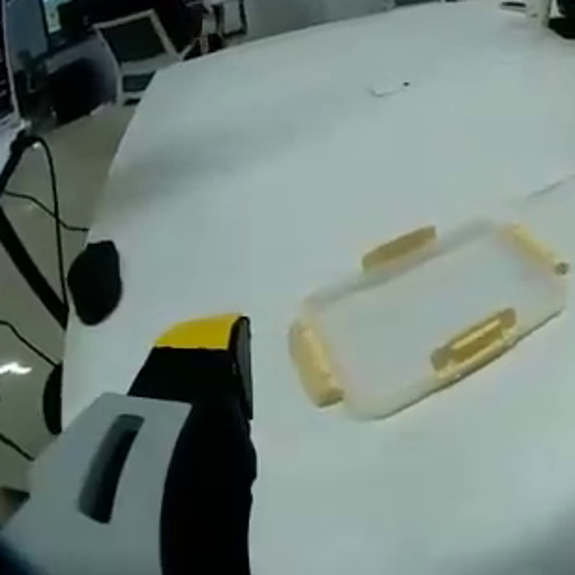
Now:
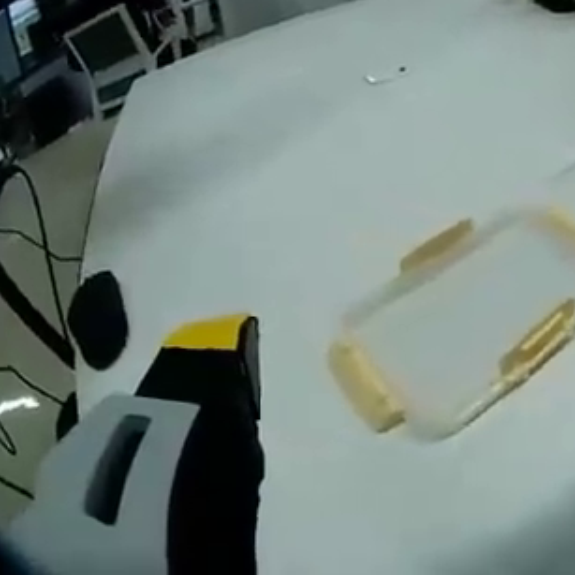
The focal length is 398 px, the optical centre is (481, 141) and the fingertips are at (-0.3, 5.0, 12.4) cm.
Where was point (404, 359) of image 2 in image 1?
[353, 345]
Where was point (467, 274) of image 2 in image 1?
[426, 278]
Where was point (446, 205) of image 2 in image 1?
[421, 212]
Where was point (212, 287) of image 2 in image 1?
[205, 269]
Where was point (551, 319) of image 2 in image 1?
[486, 325]
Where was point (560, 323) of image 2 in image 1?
[497, 330]
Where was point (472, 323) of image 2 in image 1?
[421, 321]
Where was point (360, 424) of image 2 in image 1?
[304, 397]
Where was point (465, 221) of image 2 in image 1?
[428, 228]
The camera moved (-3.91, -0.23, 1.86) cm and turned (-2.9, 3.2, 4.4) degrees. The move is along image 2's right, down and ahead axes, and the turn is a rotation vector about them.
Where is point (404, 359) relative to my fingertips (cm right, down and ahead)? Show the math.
Same point in image 1: (353, 345)
Lens distortion: too large to triangulate
Depth by eye ≈ 21.1 cm
Right of the camera ≈ -4.7 cm
Down from the camera ≈ 13.2 cm
From the fingertips = (right, down, depth) - fingertips = (-4.7, 13.2, 21.1) - (-0.3, 5.0, 12.4) = (-4.4, 8.2, 8.7) cm
If I closed now, would that point be between the fingertips? no
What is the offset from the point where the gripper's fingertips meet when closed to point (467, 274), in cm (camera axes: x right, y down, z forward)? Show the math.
Same point in image 1: (426, 278)
Lens distortion: small
With the camera's turn undone = (426, 278) rotated by (2.9, -3.2, -4.4) degrees = (414, 262)
Shift in x = 414 - 467 = -53 px
Pixels from centre = 414 - 481 = -67 px
Depth = (focal length × move right - pixels from centre × move ahead) / shift = (398 × (-3.91) - (-67) × 1.86) / (-53) = (-1556.18 - (-124.62)) / (-53) = -1431.56 / (-53) = 27.0 cm
Right of the camera ≈ -1.0 cm
Down from the camera ≈ 9.4 cm
From the fingertips = (right, down, depth) - fingertips = (-1.0, 9.4, 27.0) - (-0.3, 5.0, 12.4) = (-0.7, 4.4, 14.6) cm
If I closed now, would that point be between the fingertips? no
